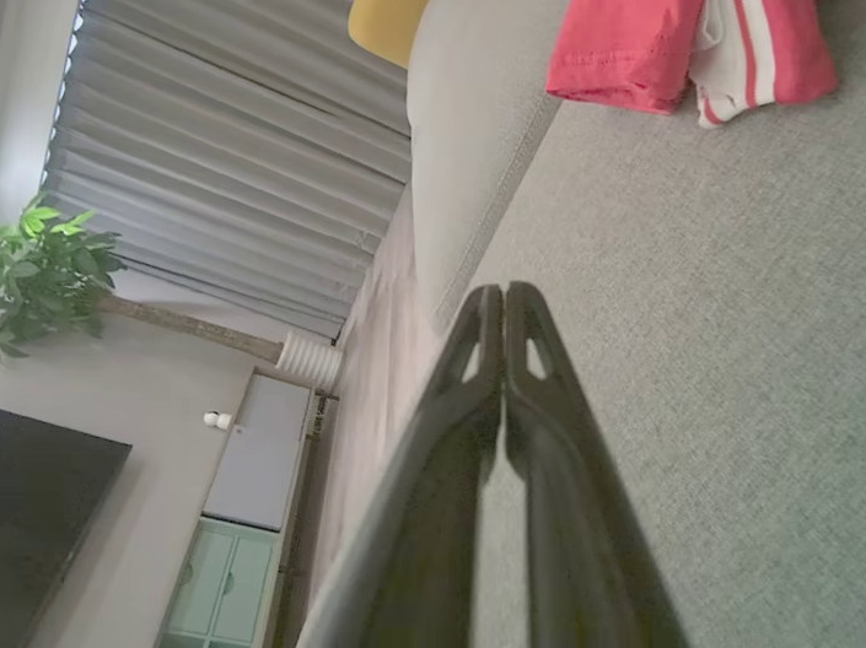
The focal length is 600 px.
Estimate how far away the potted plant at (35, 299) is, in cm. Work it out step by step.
True size ≈ 79.0 cm
Edge pixels: (16, 357), (65, 214)
Apparent size = √((65 − 16)² + (357 − 214)²) = 151 px
Distance from the camera = focal length × true size / apparent size = 600 × 79.0 / 151 = 313.9 cm
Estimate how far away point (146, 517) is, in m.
2.62
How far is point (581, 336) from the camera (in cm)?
26.5
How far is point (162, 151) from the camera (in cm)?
375.8
